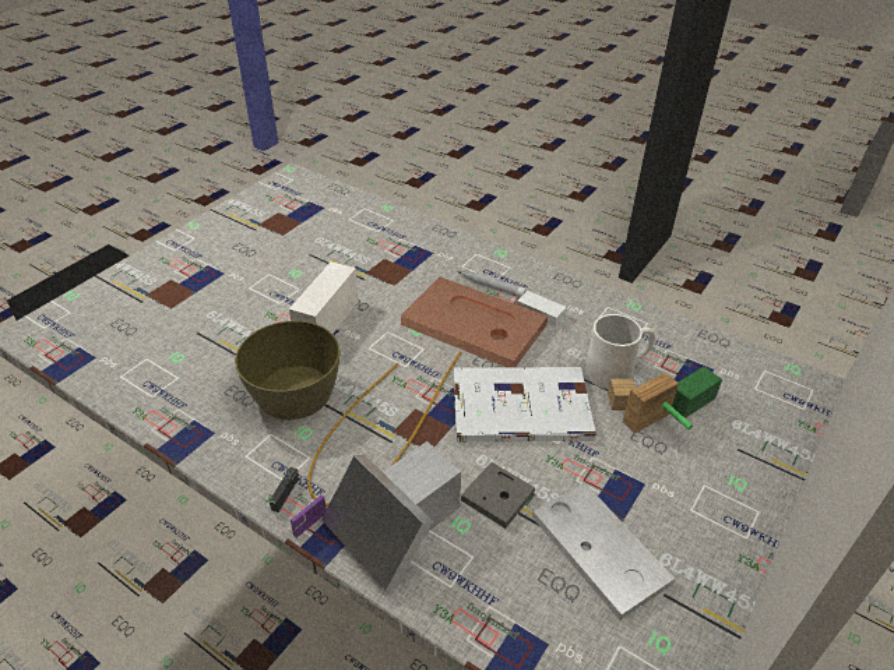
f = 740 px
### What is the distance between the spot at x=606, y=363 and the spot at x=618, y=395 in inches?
2.1

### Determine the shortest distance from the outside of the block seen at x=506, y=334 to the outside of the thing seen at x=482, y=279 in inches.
1.4

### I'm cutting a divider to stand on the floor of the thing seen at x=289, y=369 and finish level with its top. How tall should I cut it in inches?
3.1

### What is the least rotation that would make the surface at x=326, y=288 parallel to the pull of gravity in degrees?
89

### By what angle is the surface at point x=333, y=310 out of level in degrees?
90

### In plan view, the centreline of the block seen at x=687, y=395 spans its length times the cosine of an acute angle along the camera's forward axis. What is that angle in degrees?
54

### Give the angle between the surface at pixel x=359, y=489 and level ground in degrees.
54

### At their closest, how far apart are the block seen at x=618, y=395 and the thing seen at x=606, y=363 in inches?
0.4

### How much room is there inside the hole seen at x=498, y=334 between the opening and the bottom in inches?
0.6

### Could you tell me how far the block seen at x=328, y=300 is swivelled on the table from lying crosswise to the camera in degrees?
68

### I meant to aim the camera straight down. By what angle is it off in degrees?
48

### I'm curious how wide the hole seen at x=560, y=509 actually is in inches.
1.0

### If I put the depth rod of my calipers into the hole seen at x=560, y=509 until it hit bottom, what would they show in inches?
0.3

